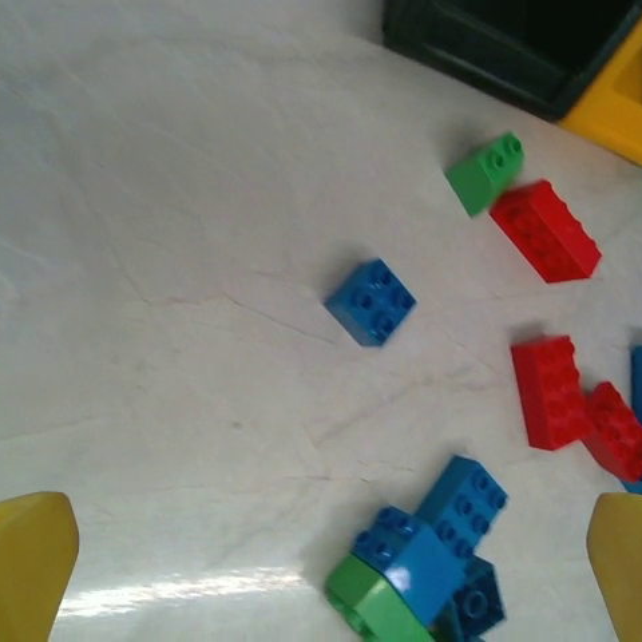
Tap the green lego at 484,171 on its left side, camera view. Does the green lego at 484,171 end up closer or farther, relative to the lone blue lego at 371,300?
farther
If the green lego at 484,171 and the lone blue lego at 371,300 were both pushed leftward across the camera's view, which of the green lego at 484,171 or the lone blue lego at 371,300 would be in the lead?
the lone blue lego
